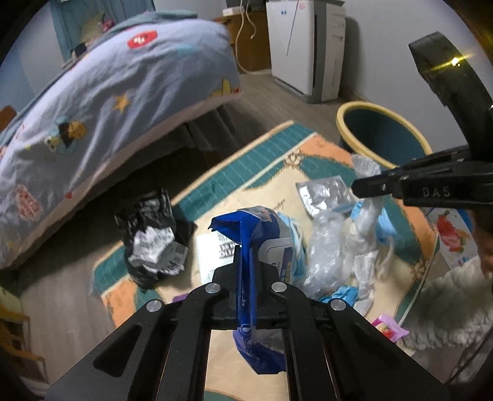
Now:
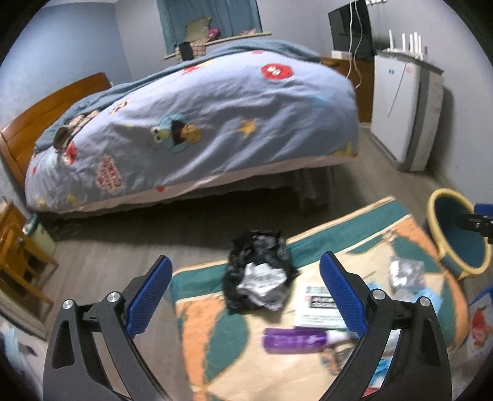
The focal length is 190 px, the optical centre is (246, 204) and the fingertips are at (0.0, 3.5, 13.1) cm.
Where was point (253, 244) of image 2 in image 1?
[139, 212]
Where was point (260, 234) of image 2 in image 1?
[145, 200]
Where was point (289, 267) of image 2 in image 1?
[177, 223]
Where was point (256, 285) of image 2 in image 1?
[149, 252]
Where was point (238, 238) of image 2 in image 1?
[119, 211]
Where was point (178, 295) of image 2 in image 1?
[100, 291]
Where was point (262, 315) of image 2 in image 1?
[171, 283]
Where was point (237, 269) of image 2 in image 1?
[126, 242]
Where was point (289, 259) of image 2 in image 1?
[177, 215]
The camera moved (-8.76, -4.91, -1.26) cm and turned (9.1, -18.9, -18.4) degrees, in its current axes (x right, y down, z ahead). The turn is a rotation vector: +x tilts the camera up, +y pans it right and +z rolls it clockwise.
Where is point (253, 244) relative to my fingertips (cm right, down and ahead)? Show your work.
Match in image 1: (139, 212)
Lens distortion: too large to triangulate
Estimated depth ≈ 30.8 cm
Right of the camera ≈ 1.1 cm
Down from the camera ≈ 6.7 cm
Offset = (right, down, depth) − fingertips = (1.1, 6.7, 30.8) − (0.0, 3.5, 13.1) = (1.1, 3.2, 17.7) cm
Between the fingers? no
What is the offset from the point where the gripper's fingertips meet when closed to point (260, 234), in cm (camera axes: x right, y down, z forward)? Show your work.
Match in image 1: (145, 200)
Lens distortion: too large to triangulate
Estimated depth ≈ 32.7 cm
Right of the camera ≈ 2.3 cm
Down from the camera ≈ 5.3 cm
Offset = (right, down, depth) − fingertips = (2.3, 5.3, 32.7) − (0.0, 3.5, 13.1) = (2.3, 1.8, 19.6) cm
Between the fingers? no
